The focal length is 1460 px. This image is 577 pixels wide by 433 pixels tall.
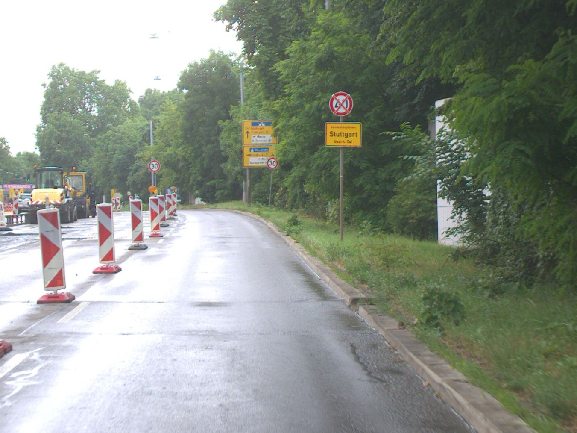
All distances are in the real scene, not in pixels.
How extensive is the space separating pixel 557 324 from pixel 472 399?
12.1 ft

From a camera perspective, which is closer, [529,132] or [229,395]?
[229,395]

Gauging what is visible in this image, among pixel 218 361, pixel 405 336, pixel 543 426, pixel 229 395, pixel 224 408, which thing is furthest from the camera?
pixel 405 336

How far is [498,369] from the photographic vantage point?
11722 mm

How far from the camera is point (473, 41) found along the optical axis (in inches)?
710

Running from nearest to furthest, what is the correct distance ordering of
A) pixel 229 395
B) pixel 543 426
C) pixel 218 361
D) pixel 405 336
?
pixel 543 426 → pixel 229 395 → pixel 218 361 → pixel 405 336

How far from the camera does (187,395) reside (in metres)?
11.0

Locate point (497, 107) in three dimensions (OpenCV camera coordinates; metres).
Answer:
(2.20, -1.14, 15.48)

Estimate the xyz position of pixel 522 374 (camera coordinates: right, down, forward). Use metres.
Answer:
(1.70, 1.14, 10.71)

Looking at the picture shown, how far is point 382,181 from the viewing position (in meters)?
47.1

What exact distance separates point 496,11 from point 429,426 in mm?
9307

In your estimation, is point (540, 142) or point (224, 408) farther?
point (540, 142)

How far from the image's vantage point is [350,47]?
48002 millimetres

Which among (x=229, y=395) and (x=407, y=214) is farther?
(x=407, y=214)

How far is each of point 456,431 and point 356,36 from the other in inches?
1558

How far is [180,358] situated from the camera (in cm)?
1326

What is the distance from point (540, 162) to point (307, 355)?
3.32m

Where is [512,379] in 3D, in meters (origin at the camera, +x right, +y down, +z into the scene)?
(1.59, 1.14, 10.41)

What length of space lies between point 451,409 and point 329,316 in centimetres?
722

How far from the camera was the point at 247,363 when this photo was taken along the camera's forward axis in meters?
12.8

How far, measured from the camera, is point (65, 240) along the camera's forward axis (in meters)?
19.7

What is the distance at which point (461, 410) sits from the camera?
10.2 meters

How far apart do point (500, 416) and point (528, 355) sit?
73.0 inches
